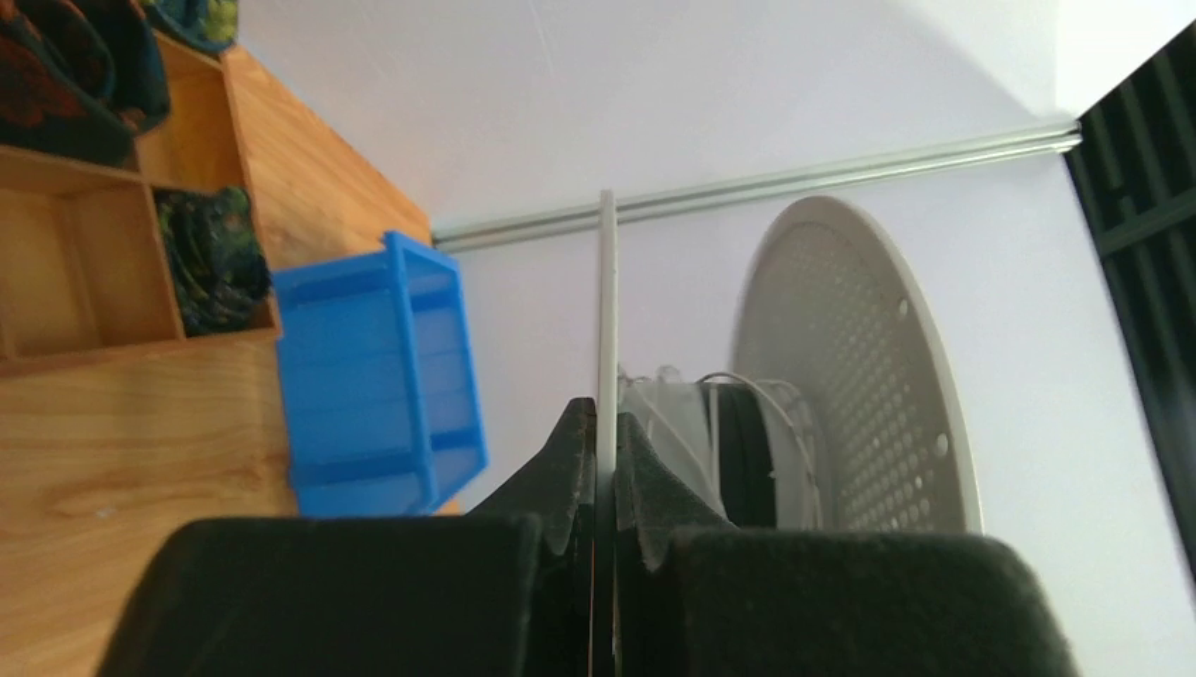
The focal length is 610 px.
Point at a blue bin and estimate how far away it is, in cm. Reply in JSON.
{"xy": [375, 360], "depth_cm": 45.7}
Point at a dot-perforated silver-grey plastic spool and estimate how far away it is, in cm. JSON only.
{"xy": [837, 334], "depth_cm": 15.6}
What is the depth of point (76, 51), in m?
0.274
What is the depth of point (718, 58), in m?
0.615
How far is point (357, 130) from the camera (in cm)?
63.5
